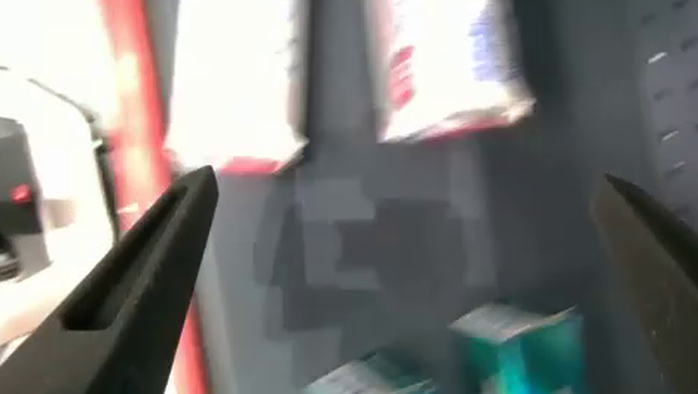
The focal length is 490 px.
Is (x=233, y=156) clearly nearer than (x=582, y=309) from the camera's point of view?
Yes

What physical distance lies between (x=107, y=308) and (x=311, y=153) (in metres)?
0.176

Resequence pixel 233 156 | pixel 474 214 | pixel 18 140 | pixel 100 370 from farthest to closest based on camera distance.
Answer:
pixel 18 140
pixel 474 214
pixel 233 156
pixel 100 370

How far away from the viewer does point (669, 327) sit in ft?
0.294

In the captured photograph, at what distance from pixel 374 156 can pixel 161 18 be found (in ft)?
0.406

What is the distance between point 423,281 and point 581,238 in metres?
0.106

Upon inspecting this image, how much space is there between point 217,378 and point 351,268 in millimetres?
83

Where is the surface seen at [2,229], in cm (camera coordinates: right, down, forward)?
(-62.6, 6.0, 90.9)

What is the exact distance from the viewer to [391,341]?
0.260 m

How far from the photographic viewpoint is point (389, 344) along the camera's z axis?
260mm

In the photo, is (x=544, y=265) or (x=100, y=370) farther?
(x=544, y=265)

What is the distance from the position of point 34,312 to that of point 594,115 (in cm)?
97.9

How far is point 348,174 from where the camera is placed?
10.31 inches

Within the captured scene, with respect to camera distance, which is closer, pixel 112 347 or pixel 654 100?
pixel 112 347

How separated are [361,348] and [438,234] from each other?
0.076 metres

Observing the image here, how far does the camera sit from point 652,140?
30.5 centimetres

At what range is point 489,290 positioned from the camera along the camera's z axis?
0.279m

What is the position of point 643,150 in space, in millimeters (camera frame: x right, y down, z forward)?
(190, -30, 304)

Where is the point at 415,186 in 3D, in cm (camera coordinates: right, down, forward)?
(3.8, -0.6, 27.6)

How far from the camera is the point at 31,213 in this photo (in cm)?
92.0

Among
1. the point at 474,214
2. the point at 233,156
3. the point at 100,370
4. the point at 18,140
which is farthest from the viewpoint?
the point at 18,140

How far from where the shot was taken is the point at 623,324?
29.4 centimetres

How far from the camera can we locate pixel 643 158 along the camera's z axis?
304 millimetres
